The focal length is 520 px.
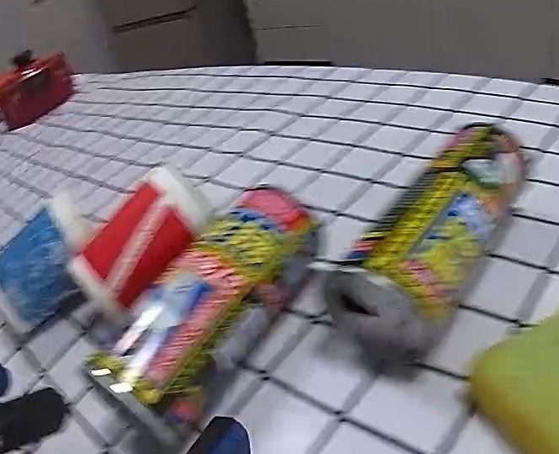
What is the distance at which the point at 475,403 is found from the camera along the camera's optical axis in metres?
0.183

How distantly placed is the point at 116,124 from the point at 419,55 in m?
1.318

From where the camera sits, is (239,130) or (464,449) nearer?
(464,449)

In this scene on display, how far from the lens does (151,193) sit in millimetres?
283

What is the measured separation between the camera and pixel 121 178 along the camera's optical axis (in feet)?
1.592

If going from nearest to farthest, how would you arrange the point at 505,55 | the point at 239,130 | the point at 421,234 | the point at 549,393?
1. the point at 549,393
2. the point at 421,234
3. the point at 239,130
4. the point at 505,55

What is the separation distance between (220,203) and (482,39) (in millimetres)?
1403

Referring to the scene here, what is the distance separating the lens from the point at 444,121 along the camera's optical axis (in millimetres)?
384

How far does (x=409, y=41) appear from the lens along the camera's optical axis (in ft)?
5.489

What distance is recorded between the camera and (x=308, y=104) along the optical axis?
486mm

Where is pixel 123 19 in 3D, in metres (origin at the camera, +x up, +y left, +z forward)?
(1.046, 0.856, 2.438)

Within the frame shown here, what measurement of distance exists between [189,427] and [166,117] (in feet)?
1.453

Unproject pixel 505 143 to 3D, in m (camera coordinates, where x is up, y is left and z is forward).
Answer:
(0.045, -0.114, 0.246)

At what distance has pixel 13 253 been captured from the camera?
0.312 m

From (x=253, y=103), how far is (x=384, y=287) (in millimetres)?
382

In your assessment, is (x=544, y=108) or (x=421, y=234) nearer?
(x=421, y=234)

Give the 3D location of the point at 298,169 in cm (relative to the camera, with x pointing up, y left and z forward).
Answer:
(4.2, -1.3, 38.3)

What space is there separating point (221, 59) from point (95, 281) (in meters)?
2.153

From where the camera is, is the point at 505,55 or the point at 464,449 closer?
the point at 464,449

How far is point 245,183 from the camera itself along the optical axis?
15.36 inches

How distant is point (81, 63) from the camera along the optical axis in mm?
2571

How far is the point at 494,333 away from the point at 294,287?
0.358 ft

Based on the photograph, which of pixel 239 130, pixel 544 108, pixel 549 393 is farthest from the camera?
pixel 239 130
